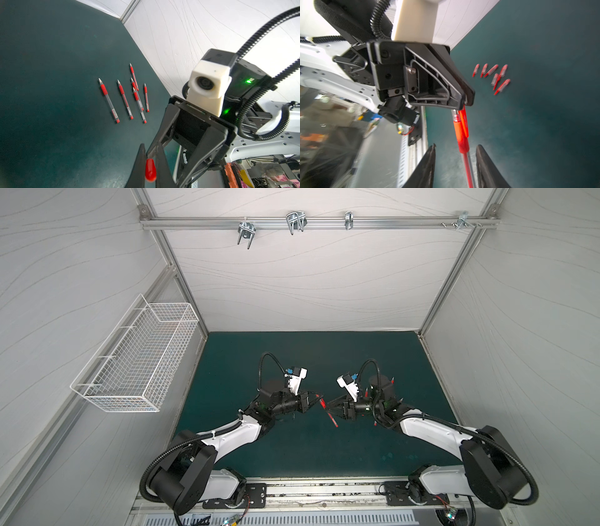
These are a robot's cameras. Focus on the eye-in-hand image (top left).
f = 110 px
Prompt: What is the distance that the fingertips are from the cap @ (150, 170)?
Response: Distance is 16mm.

